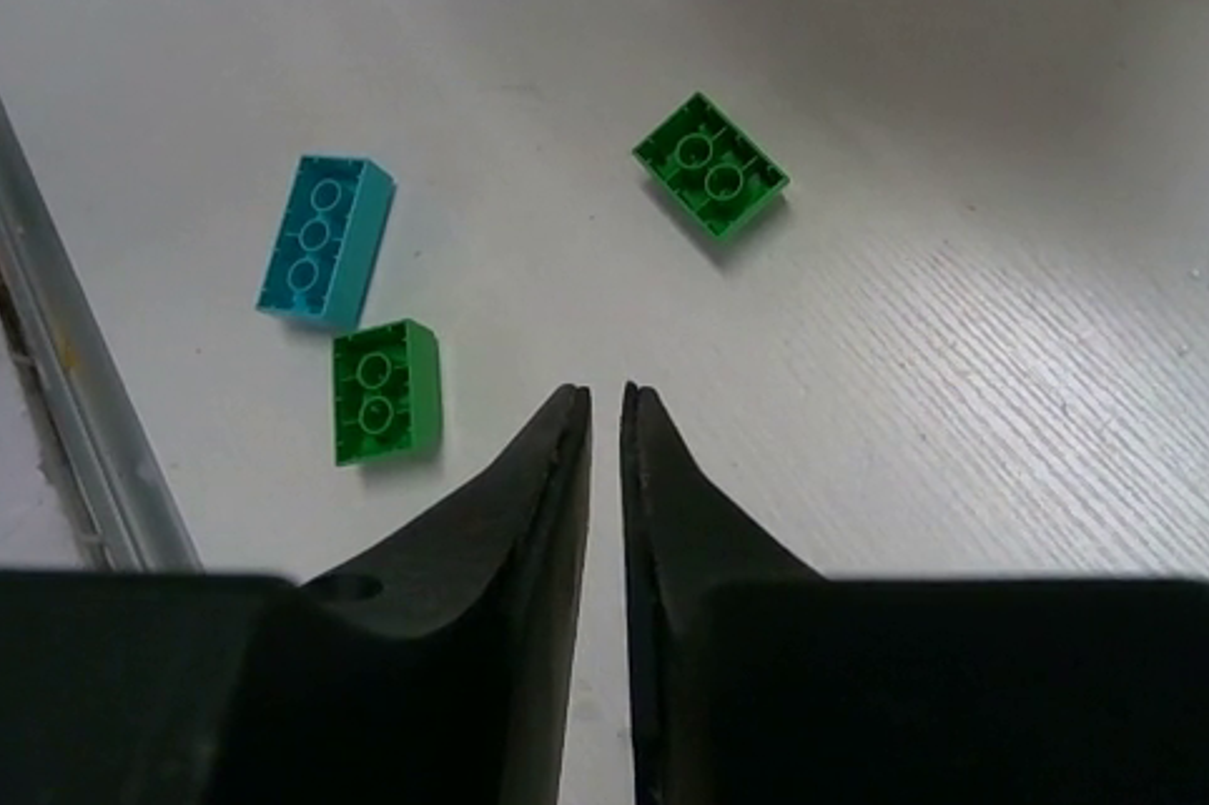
If the box drawn around the green lego at 701,154 is expanded until it covers the small teal brick at 327,247 too, which vertical edge of the box stays where it was, the left or right one?
right
Imagine showing someone this image flipped left-to-right; which object would they see farther left, the green lego at 701,154 or the small teal brick at 327,247?
the green lego
